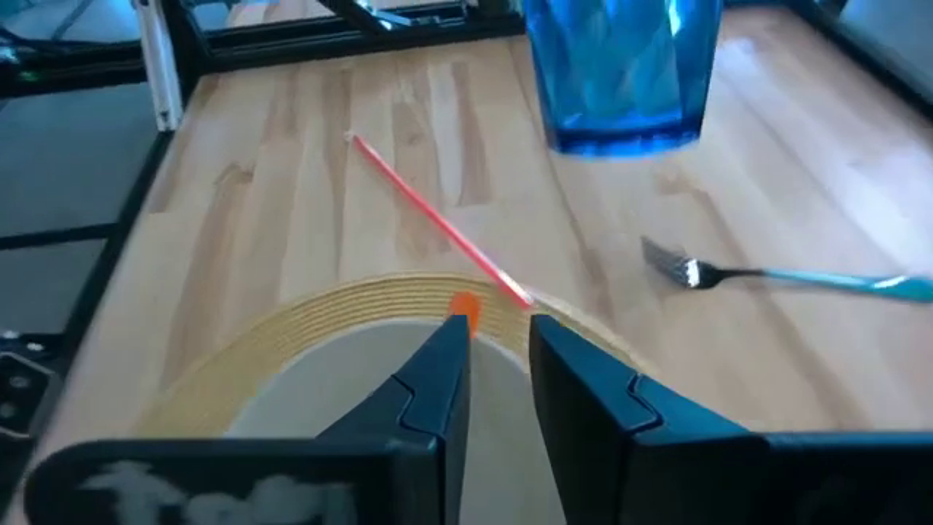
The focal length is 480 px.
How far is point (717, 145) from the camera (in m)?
0.433
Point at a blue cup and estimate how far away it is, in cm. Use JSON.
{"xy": [623, 51], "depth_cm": 17.4}
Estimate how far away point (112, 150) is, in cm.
48.8
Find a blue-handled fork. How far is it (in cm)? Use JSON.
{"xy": [694, 274], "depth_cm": 34.2}
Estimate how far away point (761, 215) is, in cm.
37.7
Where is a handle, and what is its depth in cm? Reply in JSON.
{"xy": [898, 286], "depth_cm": 32.5}
